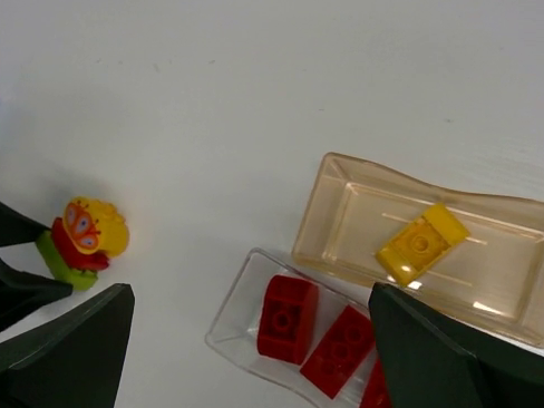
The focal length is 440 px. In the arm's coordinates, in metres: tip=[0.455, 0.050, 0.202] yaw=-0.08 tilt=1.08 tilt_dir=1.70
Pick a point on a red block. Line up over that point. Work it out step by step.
Red block: pixel (346, 345)
Where the gripper would land: (346, 304)
Gap right in the image ≈ -0.002 m
Gap up in the image ≈ -0.029 m
Image right, in the arm's axes = (cos(yaw), sin(yaw)) = (cos(-0.08), sin(-0.08)) = (0.997, -0.080)
Image up, in the arm's axes = (-sin(yaw), cos(yaw)) = (0.080, 0.997)
Move = gap right × image right + gap up × image up = -0.002 × (0.997, -0.080) + (-0.029) × (0.080, 0.997) = (-0.004, -0.029) m
Target = tip + move = (0.455, 0.050) + (-0.004, -0.029) = (0.451, 0.021) m
Length of the move = √((-0.004)² + (-0.029)²) = 0.029 m
Lined up before the move (within 0.02 m)? 0.029 ≥ 0.02, so no
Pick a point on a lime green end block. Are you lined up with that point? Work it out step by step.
Lime green end block: pixel (80, 280)
Where the gripper would land: (346, 304)
Gap right in the image ≈ -0.255 m
Gap up in the image ≈ 0.025 m
Image right, in the arm's axes = (cos(yaw), sin(yaw)) = (cos(-0.08), sin(-0.08)) = (0.997, -0.080)
Image up, in the arm's axes = (-sin(yaw), cos(yaw)) = (0.080, 0.997)
Move = gap right × image right + gap up × image up = -0.255 × (0.997, -0.080) + 0.025 × (0.080, 0.997) = (-0.252, 0.045) m
Target = tip + move = (0.455, 0.050) + (-0.252, 0.045) = (0.203, 0.095) m
Length of the move = √((-0.252)² + 0.045²) = 0.256 m
Lined up (within 0.02 m)? 0.256 ≥ 0.02, so no
